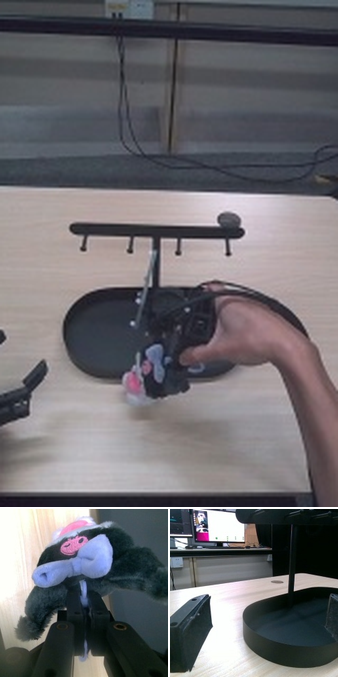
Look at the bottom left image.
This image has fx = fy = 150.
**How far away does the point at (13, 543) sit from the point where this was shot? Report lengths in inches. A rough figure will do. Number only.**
8

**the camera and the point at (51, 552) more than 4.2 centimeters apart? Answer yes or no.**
yes

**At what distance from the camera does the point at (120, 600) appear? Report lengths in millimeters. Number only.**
210

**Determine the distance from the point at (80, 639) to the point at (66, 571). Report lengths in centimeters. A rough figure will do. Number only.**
4

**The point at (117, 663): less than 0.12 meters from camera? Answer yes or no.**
yes

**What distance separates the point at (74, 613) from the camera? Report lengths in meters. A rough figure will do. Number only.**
0.08

